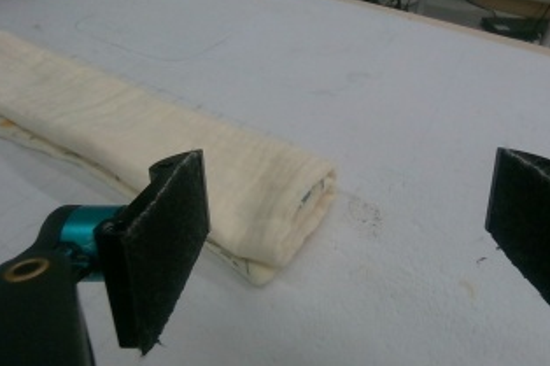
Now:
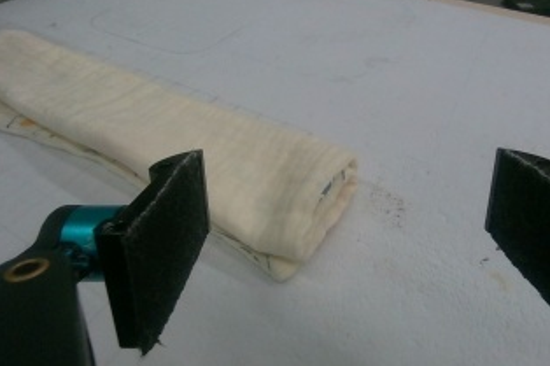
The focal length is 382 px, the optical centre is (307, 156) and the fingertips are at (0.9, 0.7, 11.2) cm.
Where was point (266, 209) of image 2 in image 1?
[247, 215]
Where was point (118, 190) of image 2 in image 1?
[99, 193]
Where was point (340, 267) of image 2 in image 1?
[317, 273]
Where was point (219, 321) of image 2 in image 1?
[197, 324]
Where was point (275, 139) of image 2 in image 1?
[258, 147]
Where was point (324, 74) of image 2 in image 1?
[307, 86]
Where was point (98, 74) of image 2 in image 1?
[83, 78]
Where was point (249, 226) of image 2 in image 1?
[230, 232]
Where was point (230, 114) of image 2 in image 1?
[214, 122]
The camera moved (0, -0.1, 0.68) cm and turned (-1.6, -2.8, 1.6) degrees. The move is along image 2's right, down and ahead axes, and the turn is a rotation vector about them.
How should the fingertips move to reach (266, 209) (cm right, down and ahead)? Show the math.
In image 1: (247, 215)
Lens distortion: small
With the camera's turn undone = (247, 215) rotated by (1.6, 2.8, -1.6) degrees = (268, 205)
Parallax in y = 205 - 209 = -4 px, too small to triangulate
Depth ≈ 17.7 cm
Right of the camera = (x - centre x) × depth / focal length = (266 - 307) × 17.7 / 382 = -1.9 cm
Down from the camera = (y - centre y) × depth / focal length = (209 - 156) × 17.7 / 382 = 2.5 cm
From the fingertips = (right, down, depth) - fingertips = (-1.9, 2.5, 17.7) - (0.9, 0.7, 11.2) = (-2.8, 1.8, 6.5) cm
Between the fingers? no
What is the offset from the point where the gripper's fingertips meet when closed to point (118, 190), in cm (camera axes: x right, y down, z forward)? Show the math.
In image 1: (99, 193)
Lens distortion: small
With the camera's turn undone = (99, 193) rotated by (1.6, 2.8, -1.6) degrees = (124, 187)
Parallax in x = 124 - 118 = 6 px, too small to triangulate
Depth ≈ 21.1 cm
Right of the camera = (x - centre x) × depth / focal length = (118 - 307) × 21.1 / 382 = -10.4 cm
Down from the camera = (y - centre y) × depth / focal length = (190 - 156) × 21.1 / 382 = 1.9 cm
From the fingertips = (right, down, depth) - fingertips = (-10.4, 1.9, 21.1) - (0.9, 0.7, 11.2) = (-11.3, 1.2, 9.9) cm
Between the fingers? no
